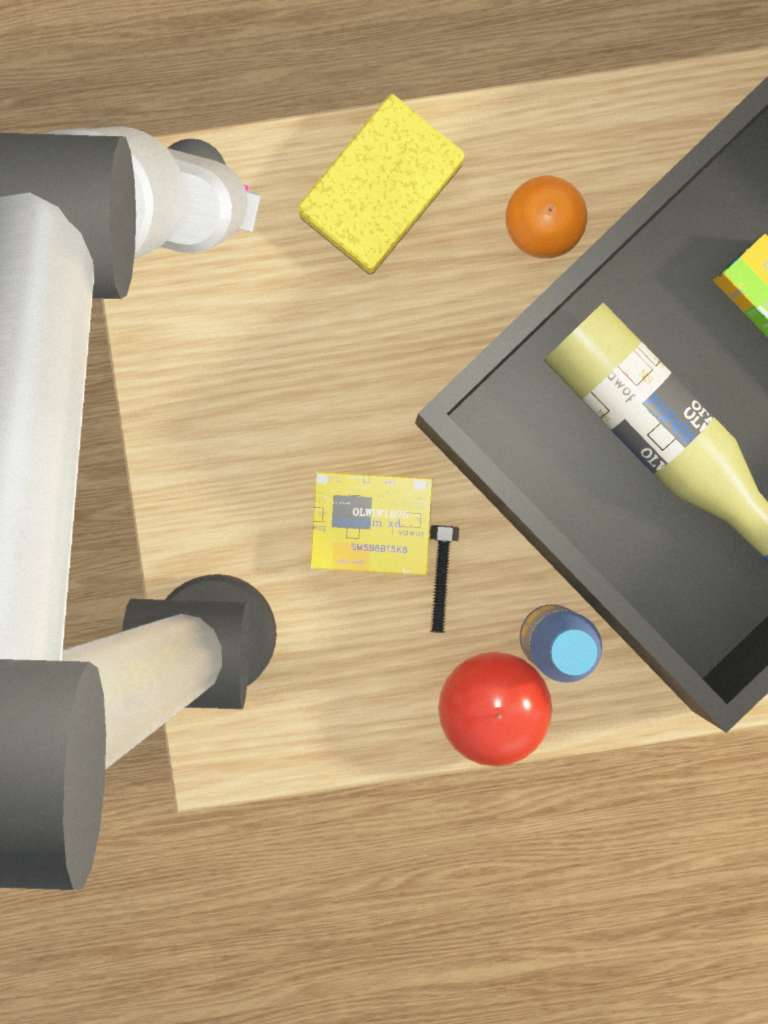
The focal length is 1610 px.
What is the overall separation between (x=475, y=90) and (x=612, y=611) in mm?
412

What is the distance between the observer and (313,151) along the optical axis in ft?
3.97

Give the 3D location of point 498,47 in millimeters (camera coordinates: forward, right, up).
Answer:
(1895, 135, 546)

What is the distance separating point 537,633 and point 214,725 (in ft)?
0.87

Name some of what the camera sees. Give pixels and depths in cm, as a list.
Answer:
- bottle (561, 643): 106.4 cm
- box (371, 523): 118.0 cm

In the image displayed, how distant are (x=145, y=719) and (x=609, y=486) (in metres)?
0.60

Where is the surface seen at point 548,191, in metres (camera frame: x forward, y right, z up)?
(1.156, 0.118, 0.230)

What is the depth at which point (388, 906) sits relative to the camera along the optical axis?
6.203 feet

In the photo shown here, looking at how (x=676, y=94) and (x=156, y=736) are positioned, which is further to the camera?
(x=156, y=736)

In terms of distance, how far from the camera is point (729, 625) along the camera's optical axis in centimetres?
120.4

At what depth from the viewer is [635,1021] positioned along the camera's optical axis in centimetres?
189.0

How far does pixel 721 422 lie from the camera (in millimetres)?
1205

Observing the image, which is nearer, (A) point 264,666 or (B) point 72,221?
(B) point 72,221

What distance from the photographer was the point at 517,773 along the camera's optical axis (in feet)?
6.21

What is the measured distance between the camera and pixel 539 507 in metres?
1.21

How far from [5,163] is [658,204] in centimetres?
56.1

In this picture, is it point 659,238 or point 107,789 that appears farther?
point 107,789

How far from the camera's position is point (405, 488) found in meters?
1.18
